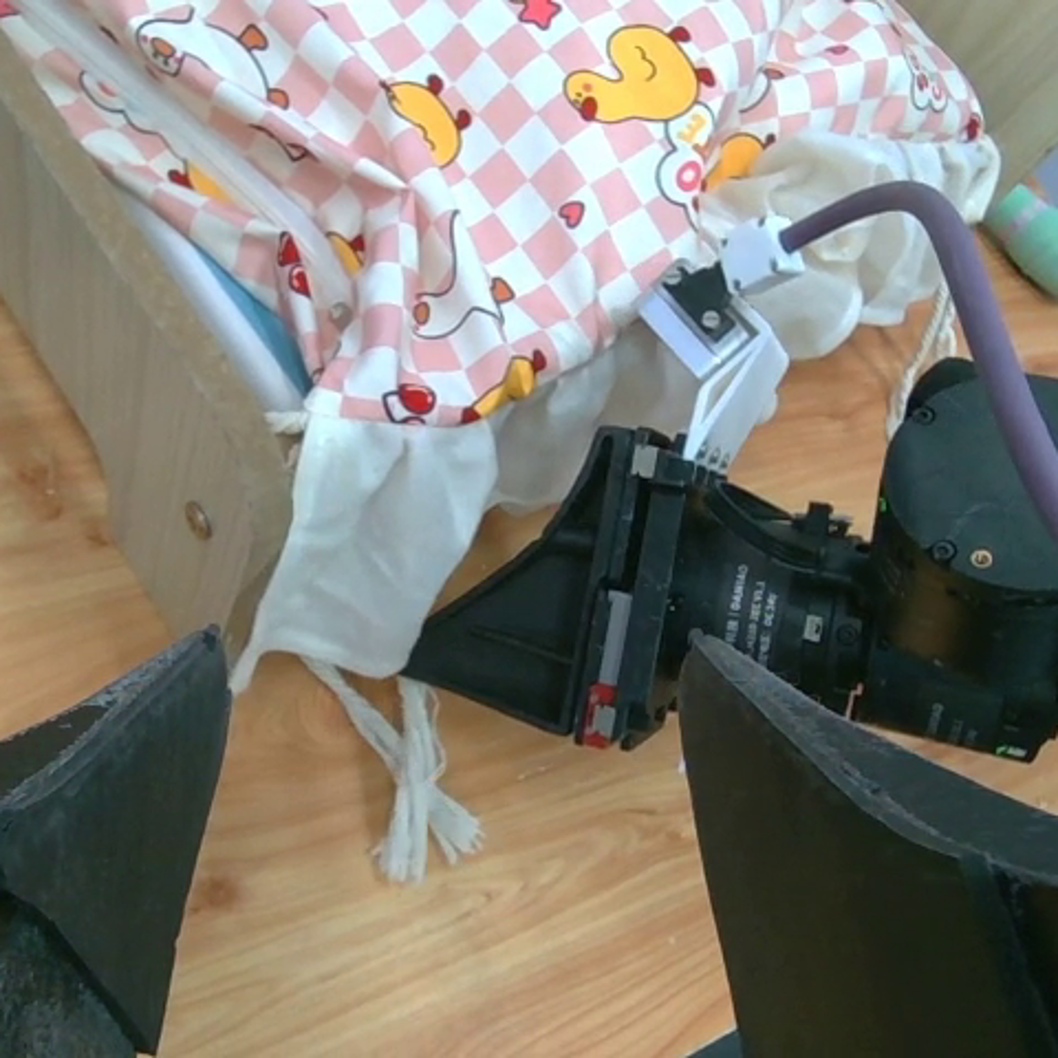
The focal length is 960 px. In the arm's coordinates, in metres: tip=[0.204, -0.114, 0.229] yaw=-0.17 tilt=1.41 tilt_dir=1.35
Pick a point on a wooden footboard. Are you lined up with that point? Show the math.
Wooden footboard: at (168, 413)
Going straight down, the gripper lands at: (259, 884)
Offset right in the picture ≈ -0.053 m
Offset up in the picture ≈ 0.102 m
Picture right, in the arm's axes = (cos(yaw), sin(yaw)) = (cos(-0.17), sin(-0.17)) = (0.986, -0.169)
Picture up, in the arm's axes = (-sin(yaw), cos(yaw)) = (0.169, 0.986)
Move = offset right * picture right + offset up * picture up = -0.053 * (0.986, -0.169) + 0.102 * (0.169, 0.986) = (-0.035, 0.110) m
Target = tip + move = (0.204, -0.114) + (-0.035, 0.110) = (0.169, -0.004) m
Distance to move = sqrt((-0.035)^2 + 0.110^2) = 0.115 m
Lined up (within 0.02 m)? 0.115 >= 0.02, so no
